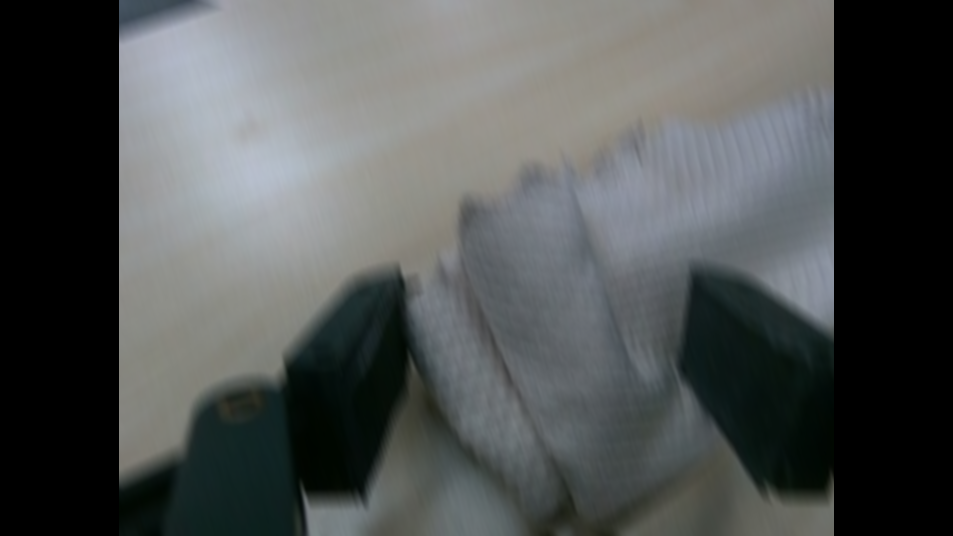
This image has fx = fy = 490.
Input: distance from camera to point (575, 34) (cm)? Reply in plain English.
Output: It's 19.0 cm away.
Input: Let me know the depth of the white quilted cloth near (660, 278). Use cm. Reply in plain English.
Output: It's about 9.7 cm away.
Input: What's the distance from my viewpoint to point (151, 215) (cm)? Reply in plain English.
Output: Point (151, 215) sits about 14.8 cm away.
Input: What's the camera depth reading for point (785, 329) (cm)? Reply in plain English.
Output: Roughly 6.8 cm.
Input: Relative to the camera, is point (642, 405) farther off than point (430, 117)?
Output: No.
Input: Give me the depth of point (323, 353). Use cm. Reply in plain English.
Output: Close to 7.1 cm.
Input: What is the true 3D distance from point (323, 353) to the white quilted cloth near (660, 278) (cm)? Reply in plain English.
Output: Roughly 6.6 cm.
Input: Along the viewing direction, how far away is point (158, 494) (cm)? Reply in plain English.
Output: Roughly 6.4 cm from the viewpoint.
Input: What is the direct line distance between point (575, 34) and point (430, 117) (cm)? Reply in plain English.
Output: 7.3 cm
